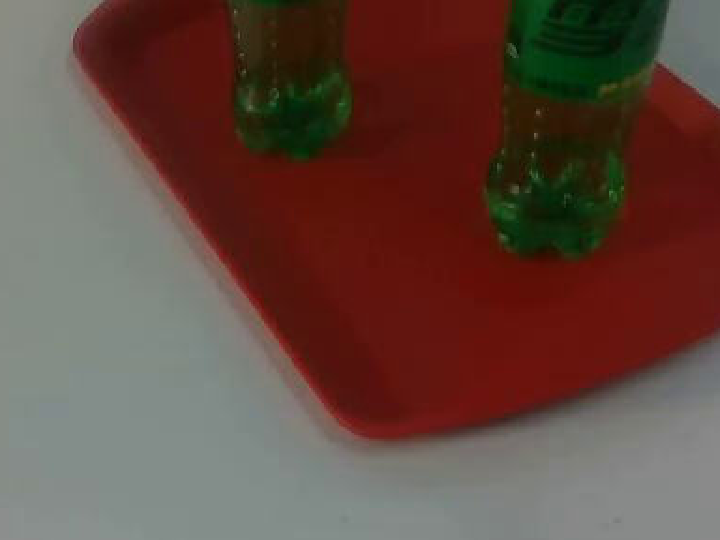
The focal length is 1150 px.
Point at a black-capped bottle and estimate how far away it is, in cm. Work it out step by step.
Pixel: (574, 75)
Opposite edges: (502, 69), (648, 87)
Apparent span = √((648 − 502)² + (87 − 69)²) = 147 px
Actual span ≈ 5.7 cm
Depth = focal length × actual span / apparent span = 1150 × 5.7 / 147 = 44.6 cm
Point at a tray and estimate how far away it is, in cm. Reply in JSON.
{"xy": [394, 285], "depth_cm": 53.0}
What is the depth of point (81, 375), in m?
0.515
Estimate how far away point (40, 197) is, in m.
0.593
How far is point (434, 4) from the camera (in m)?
0.664
